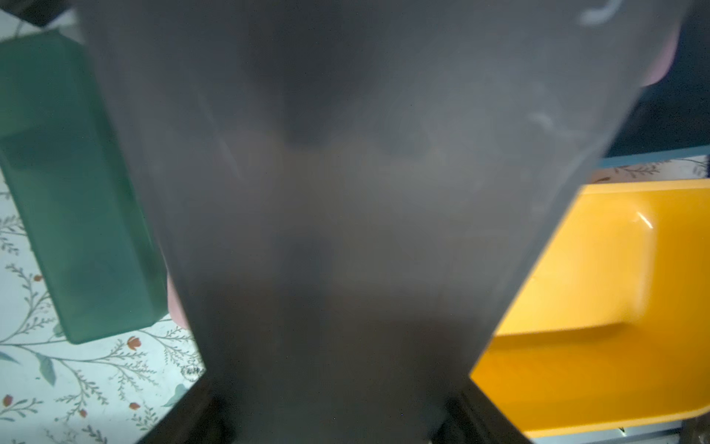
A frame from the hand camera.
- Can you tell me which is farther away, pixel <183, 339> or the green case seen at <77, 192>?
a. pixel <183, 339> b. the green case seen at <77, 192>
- a.
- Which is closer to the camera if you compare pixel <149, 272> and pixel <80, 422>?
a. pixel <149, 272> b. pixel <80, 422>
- a.
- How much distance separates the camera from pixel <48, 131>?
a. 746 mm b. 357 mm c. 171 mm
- c.
